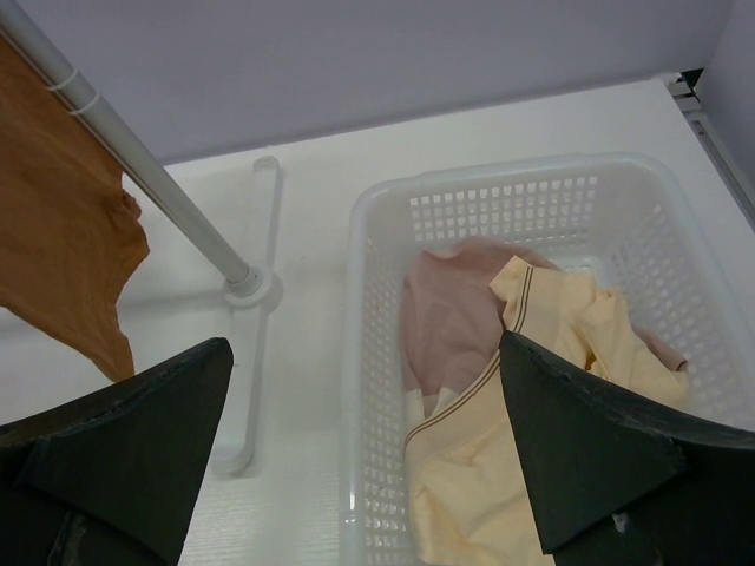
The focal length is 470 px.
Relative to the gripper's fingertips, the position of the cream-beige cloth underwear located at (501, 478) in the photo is lower.
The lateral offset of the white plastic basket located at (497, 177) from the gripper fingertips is 4 inches right.
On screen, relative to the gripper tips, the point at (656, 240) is higher.
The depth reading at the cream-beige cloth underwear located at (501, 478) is 13 inches.
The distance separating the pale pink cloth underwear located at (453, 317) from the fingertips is 10 inches.
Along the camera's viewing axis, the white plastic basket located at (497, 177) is 16 inches out.
